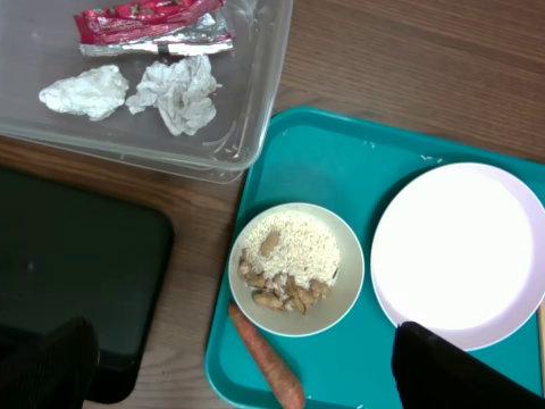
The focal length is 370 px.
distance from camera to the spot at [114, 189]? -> around 347 mm
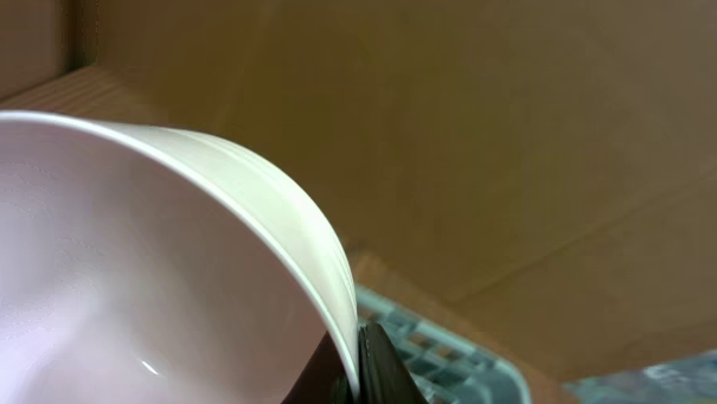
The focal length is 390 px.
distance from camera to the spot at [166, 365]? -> around 140 mm
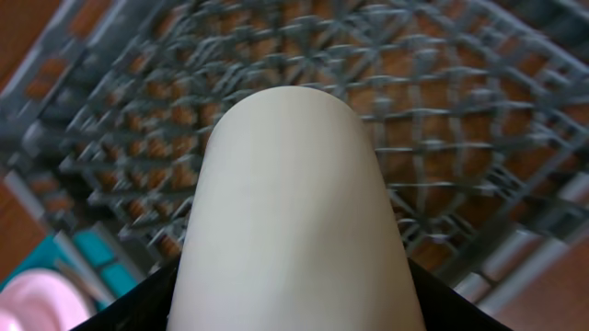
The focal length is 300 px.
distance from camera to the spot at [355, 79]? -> around 334 mm
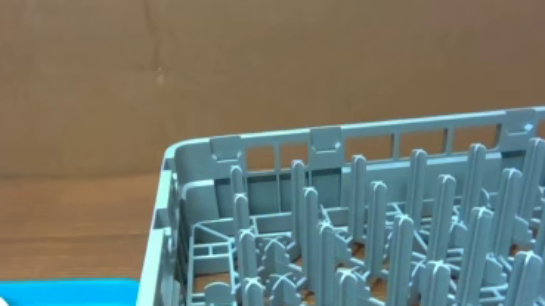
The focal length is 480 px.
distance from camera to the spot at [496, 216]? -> around 397 mm
